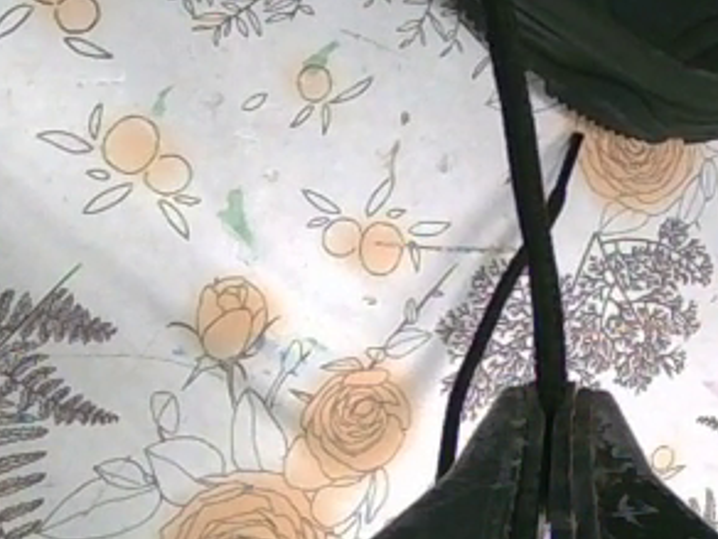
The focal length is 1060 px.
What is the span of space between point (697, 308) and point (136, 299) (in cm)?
14.9

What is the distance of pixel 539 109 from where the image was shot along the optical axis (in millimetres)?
270

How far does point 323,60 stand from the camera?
0.838 ft

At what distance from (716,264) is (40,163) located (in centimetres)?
17.6

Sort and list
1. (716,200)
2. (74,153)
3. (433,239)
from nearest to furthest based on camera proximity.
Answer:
(74,153), (433,239), (716,200)

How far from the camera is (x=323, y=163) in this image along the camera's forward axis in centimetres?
25.7

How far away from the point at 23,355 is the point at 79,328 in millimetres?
12

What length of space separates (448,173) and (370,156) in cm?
2.0

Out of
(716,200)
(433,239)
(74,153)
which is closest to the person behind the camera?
(74,153)

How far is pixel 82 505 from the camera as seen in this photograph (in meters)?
0.248

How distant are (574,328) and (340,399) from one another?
65mm

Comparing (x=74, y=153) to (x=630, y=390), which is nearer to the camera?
(x=74, y=153)

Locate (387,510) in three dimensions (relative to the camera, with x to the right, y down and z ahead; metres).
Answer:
(0.008, 0.060, 0.268)

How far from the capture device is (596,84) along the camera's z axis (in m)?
0.251

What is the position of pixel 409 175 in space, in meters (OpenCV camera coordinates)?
(0.013, -0.023, 0.263)

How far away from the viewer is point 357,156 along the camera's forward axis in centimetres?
25.9

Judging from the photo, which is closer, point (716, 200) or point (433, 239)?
point (433, 239)

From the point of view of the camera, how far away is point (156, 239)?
0.815 ft

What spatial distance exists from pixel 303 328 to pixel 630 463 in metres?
0.159

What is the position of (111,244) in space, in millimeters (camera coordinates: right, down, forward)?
(-52, -5, 246)

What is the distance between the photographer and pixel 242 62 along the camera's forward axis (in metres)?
0.250

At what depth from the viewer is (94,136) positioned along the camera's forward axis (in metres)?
0.243

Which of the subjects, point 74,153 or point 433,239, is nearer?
point 74,153
